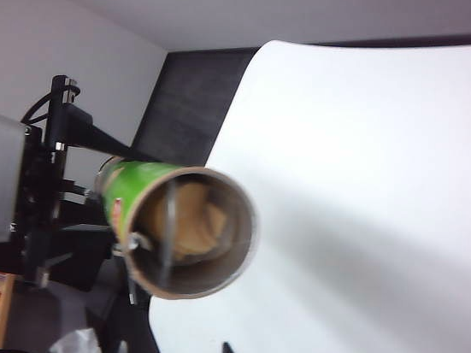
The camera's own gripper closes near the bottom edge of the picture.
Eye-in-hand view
Is the chips at (x=190, y=219) positioned less than 50 millimeters from the arm's fingertips? -> no
